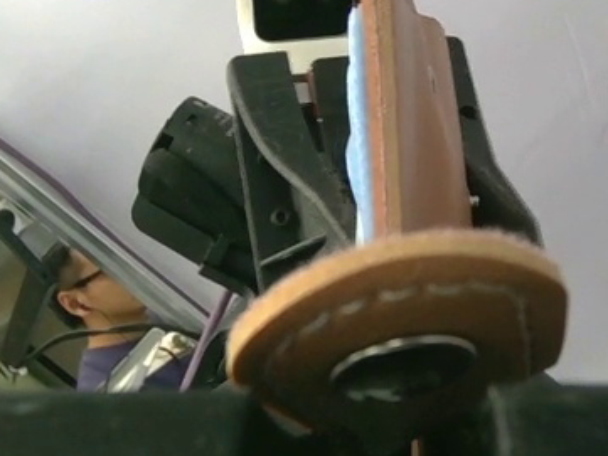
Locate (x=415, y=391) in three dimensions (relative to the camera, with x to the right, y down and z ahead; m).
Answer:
(0.012, 0.018, 0.080)

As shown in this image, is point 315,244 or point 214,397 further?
point 315,244

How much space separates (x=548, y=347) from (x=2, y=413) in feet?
0.20

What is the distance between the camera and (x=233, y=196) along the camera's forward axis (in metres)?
0.34

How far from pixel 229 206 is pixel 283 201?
0.10 m

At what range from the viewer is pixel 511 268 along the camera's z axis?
0.07 m

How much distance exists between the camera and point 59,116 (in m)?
0.73

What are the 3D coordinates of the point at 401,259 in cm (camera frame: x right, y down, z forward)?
(1.0, 0.3, 7.0)

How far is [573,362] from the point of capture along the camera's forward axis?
718 millimetres

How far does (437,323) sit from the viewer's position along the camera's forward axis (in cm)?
7.5

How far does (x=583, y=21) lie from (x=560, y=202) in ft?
0.55

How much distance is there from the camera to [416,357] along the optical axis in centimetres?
7.8

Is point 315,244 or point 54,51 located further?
point 54,51

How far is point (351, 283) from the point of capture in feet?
0.24

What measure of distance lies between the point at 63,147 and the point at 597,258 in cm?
52.6

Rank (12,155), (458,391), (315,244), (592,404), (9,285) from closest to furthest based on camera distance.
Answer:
1. (592,404)
2. (458,391)
3. (315,244)
4. (9,285)
5. (12,155)

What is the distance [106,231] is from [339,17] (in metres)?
0.52

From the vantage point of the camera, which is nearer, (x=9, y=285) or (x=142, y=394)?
(x=142, y=394)

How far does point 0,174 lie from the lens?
2.450ft

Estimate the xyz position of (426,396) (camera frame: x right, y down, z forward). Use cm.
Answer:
(1.4, 1.9, 8.0)

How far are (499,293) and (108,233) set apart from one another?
71.8cm

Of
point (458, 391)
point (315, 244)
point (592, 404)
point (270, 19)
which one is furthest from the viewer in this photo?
point (270, 19)

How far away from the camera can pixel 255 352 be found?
78mm
